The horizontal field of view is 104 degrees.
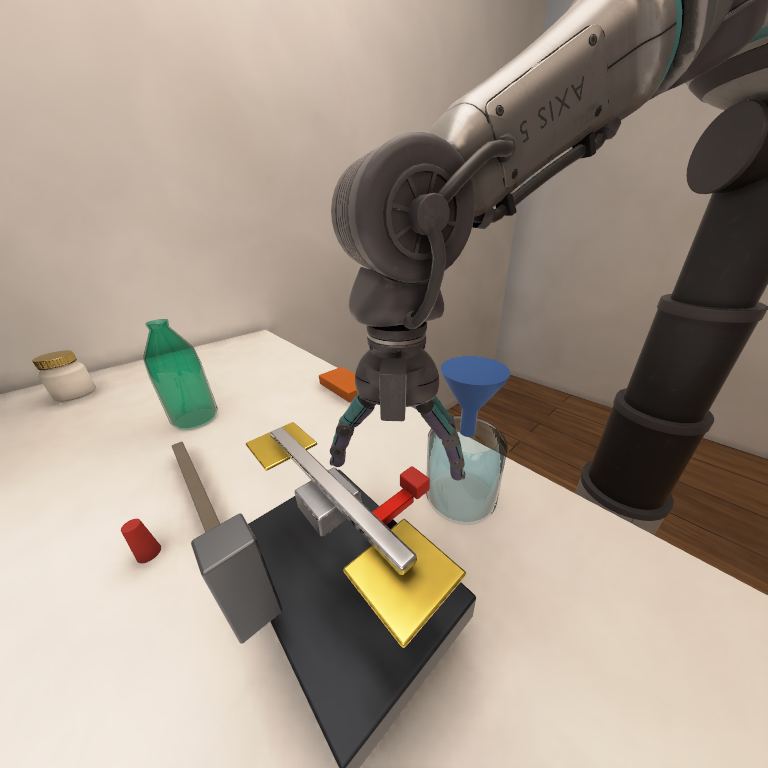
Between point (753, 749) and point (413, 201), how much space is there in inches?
15.02

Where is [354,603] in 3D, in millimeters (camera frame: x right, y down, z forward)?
(-21, 160, 219)

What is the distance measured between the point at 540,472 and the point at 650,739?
4.658 ft

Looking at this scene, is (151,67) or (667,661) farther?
(151,67)

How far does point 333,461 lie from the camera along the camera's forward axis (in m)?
0.24

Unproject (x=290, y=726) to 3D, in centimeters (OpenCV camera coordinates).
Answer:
(-6.4, 23.4, 20.5)

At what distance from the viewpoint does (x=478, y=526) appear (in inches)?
13.09

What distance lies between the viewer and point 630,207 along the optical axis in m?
1.54

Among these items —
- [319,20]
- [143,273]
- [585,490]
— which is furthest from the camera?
[319,20]

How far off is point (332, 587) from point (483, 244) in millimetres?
1786

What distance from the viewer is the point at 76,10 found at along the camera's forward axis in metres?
0.57

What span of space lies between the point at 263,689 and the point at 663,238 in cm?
216.6

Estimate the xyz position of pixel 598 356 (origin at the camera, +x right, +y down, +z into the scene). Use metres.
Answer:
(1.341, -0.172, 1.882)

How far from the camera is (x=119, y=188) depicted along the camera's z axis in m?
0.68

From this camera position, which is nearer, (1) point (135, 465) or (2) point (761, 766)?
(2) point (761, 766)

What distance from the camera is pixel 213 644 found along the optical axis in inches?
9.75

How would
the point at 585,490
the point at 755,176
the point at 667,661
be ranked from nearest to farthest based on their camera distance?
the point at 667,661 < the point at 755,176 < the point at 585,490

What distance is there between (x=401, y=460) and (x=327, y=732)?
0.929 feet

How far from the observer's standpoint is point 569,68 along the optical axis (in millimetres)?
137

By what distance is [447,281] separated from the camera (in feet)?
5.08

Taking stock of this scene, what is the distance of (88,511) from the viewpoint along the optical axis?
0.37m

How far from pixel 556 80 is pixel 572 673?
1.209 feet
